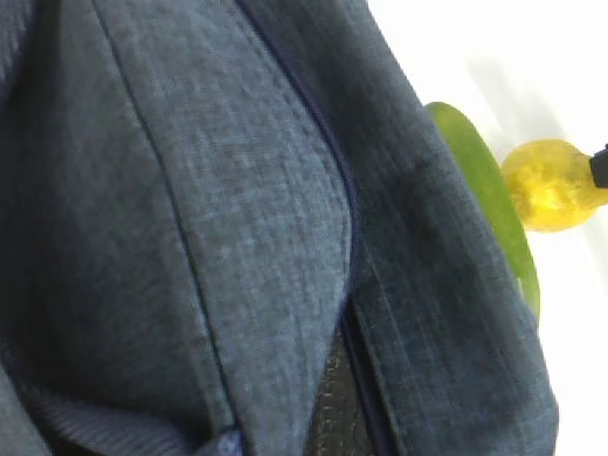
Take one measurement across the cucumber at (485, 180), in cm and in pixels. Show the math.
Physical size ≈ 12.4 cm
Endpoints: (446, 104), (538, 284)
Size in pixels = sqrt((538 - 446)^2 + (284 - 104)^2) = 202 px
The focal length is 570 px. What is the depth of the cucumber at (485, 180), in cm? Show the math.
Depth = focal length * physical size / size in pixels = 570 * 12.4 / 202 = 35.0 cm
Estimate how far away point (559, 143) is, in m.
0.368
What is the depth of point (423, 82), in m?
0.440
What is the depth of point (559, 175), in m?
0.354
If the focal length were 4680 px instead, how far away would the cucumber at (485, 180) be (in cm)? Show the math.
Depth = focal length * physical size / size in pixels = 4680 * 12.4 / 202 = 287.3 cm
